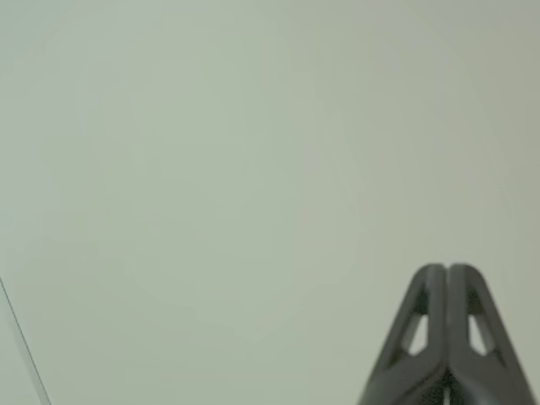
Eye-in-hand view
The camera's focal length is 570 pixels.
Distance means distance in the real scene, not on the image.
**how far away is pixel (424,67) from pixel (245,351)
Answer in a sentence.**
The actual distance between pixel (245,351) and pixel (424,67) is close to 53.1 cm.

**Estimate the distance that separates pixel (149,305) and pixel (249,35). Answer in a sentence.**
The distance of pixel (149,305) from pixel (249,35) is about 45.0 cm.

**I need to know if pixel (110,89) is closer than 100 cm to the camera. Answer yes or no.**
Yes.

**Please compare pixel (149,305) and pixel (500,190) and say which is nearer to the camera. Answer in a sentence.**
Pixel (149,305) and pixel (500,190) differ in depth, and the closer of them is pixel (500,190).

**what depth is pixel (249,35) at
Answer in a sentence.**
The camera is separated from pixel (249,35) by 72.6 cm.

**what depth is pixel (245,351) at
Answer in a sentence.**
The camera is separated from pixel (245,351) by 94.3 cm.

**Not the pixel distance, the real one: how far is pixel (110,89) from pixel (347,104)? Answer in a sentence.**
Pixel (110,89) and pixel (347,104) are 29.8 cm apart.

